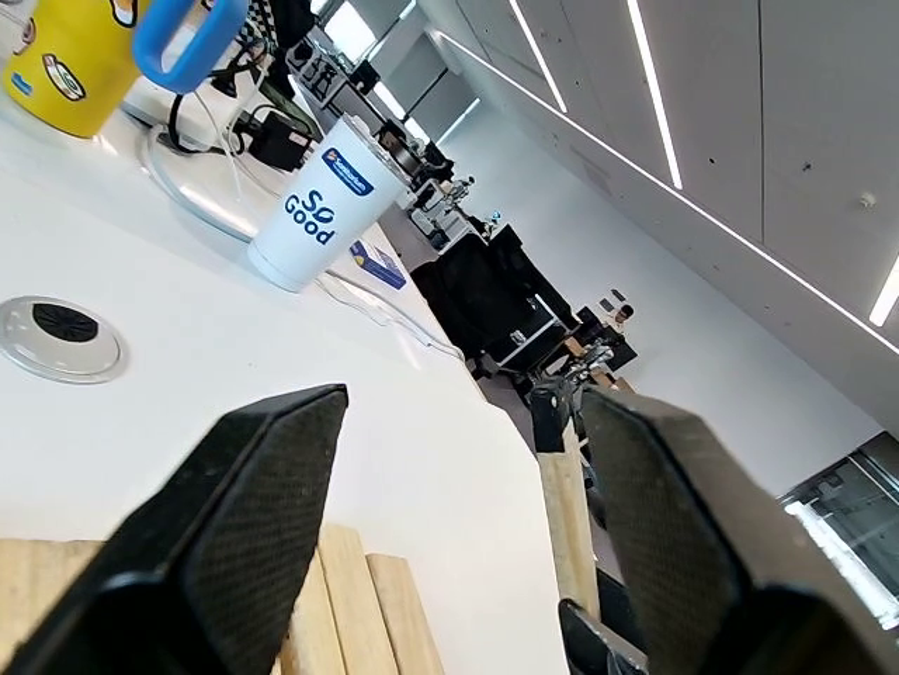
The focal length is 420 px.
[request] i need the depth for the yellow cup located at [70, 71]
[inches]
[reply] 12.5
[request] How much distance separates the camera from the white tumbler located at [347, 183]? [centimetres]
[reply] 40.2
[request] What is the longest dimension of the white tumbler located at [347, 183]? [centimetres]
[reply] 17.1
